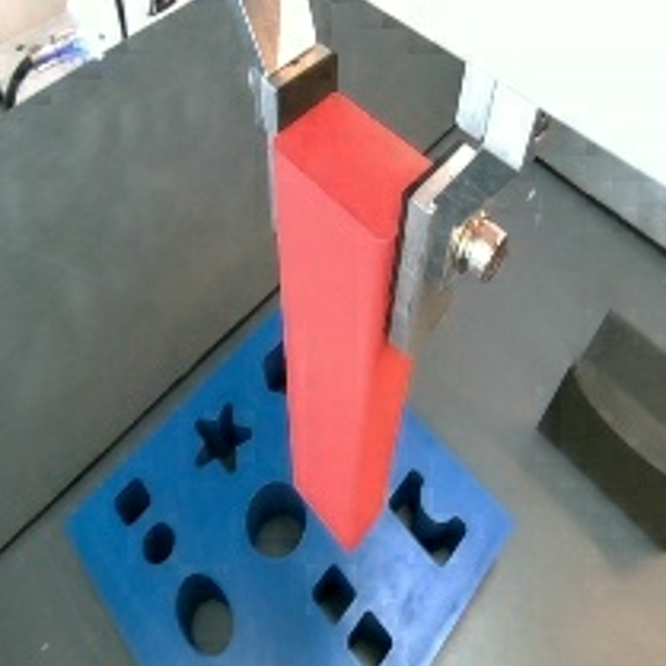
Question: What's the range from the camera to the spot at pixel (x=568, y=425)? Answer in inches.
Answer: 16.6 in

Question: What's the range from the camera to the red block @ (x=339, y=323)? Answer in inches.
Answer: 5.9 in

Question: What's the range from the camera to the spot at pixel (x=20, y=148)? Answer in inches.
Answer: 14.8 in

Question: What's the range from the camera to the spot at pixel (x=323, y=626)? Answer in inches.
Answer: 12.7 in

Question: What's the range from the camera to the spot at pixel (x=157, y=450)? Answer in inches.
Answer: 14.9 in

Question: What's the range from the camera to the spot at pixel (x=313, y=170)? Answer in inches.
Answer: 5.1 in

